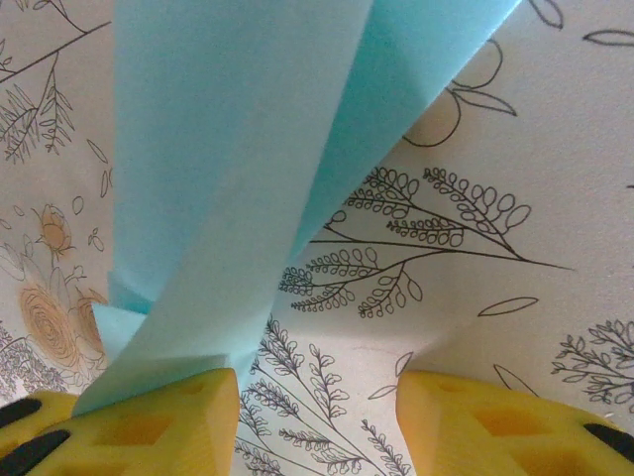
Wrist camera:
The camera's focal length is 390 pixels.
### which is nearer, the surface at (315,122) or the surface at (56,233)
The surface at (315,122).

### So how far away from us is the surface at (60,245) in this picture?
Around 14.0cm.

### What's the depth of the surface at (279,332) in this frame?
Around 10.3cm.

